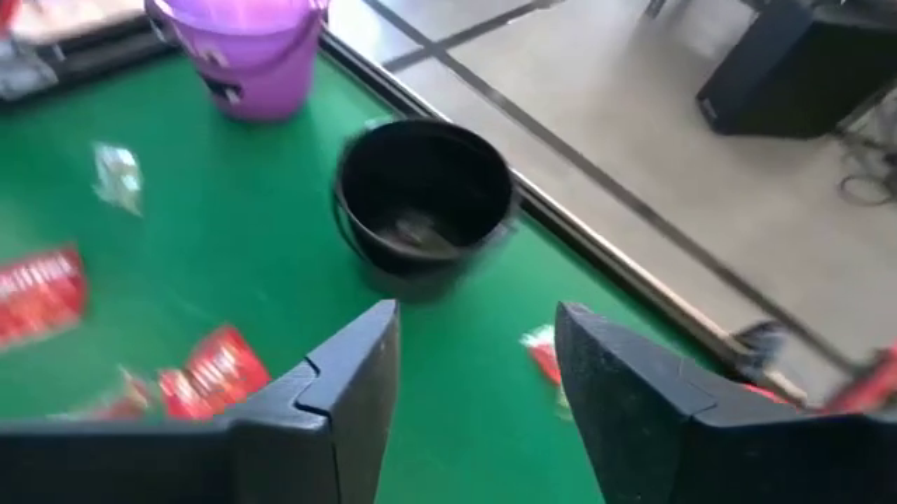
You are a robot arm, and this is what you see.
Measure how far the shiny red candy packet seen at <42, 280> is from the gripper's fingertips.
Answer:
0.43 m
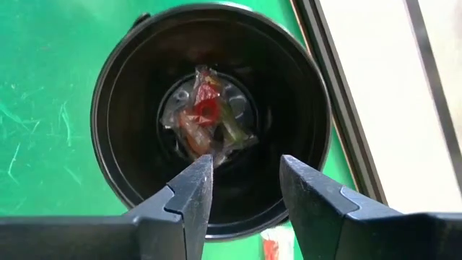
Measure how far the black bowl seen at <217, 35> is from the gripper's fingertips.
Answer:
0.11 m
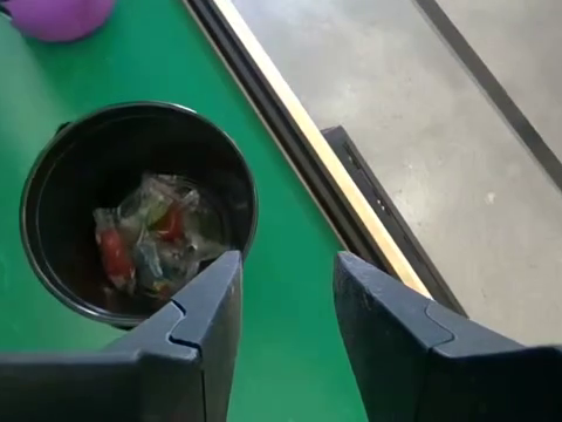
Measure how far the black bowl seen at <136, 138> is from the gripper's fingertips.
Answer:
0.22 m
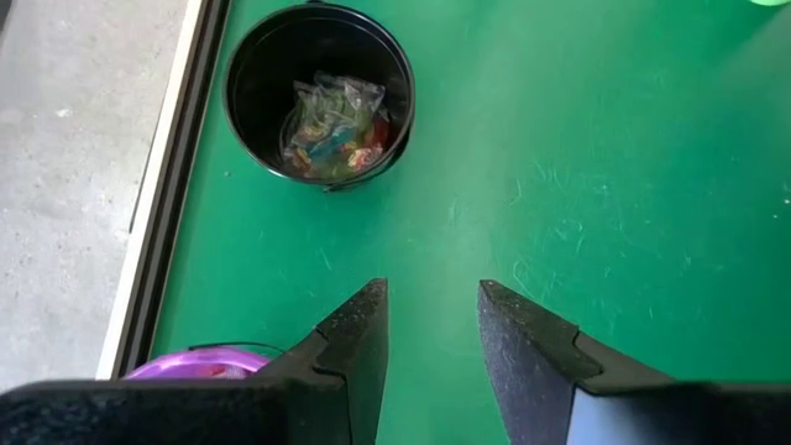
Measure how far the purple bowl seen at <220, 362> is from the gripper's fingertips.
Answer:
0.20 m
